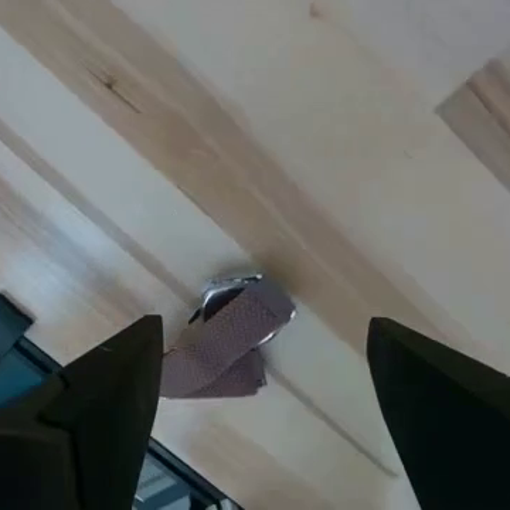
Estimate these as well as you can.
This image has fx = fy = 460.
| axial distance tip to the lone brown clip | 0.079 metres. |
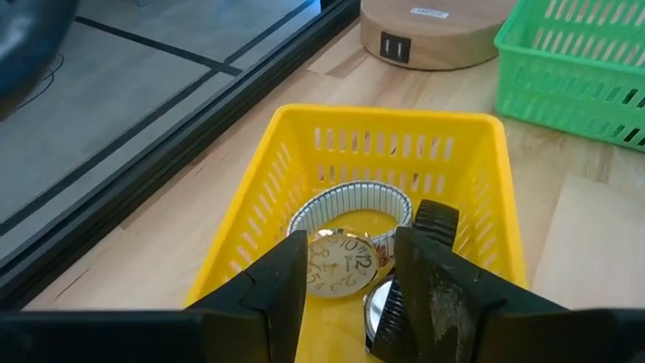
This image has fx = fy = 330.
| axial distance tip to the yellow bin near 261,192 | 0.049 metres. |
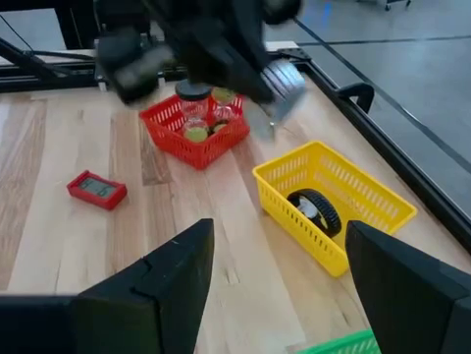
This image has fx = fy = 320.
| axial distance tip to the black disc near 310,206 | 0.231 metres. |
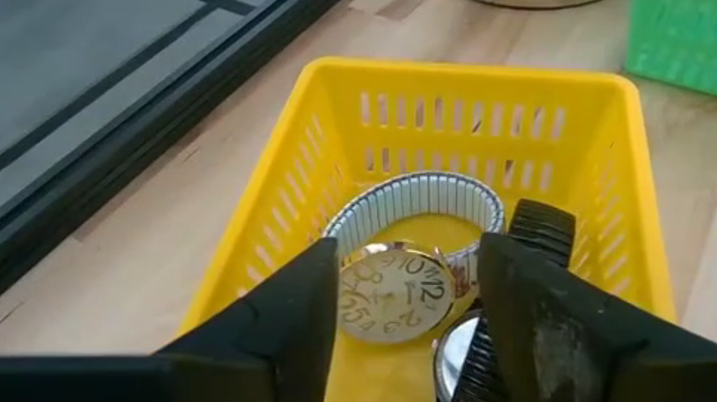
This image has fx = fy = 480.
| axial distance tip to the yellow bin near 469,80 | 0.070 metres. |
